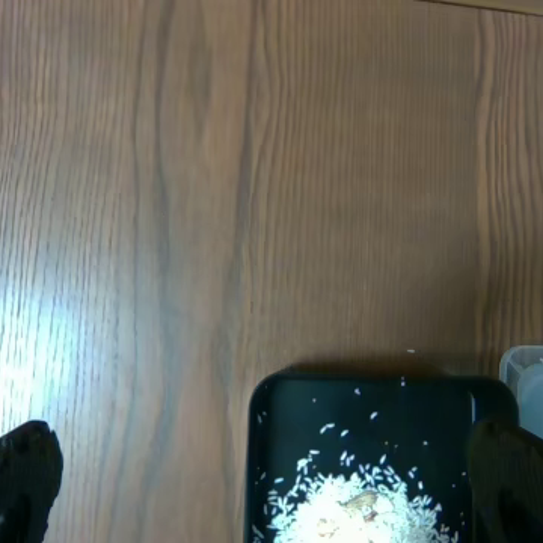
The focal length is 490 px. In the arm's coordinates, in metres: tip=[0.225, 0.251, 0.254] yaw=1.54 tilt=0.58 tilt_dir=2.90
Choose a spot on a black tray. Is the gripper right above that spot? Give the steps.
Black tray: at (429, 409)
Where the gripper would land: (206, 358)
Gap right in the image: about 0.168 m
Gap up in the image: about -0.037 m
Image right, in the arm's axes = (cos(yaw), sin(yaw)) = (cos(1.54), sin(1.54)) = (0.031, 1.000)
Image up, in the arm's axes = (-sin(yaw), cos(yaw)) = (-1.000, 0.031)
Move = gap right * image right + gap up * image up = 0.168 * (0.031, 1.000) + (-0.037) * (-1.000, 0.031) = (0.042, 0.167) m
New position = tip + move = (0.225, 0.251) + (0.042, 0.167) = (0.267, 0.418) m
Distance to move = sqrt(0.042^2 + 0.167^2) = 0.172 m
Lined up (within 0.02 m)? 0.172 >= 0.02, so no
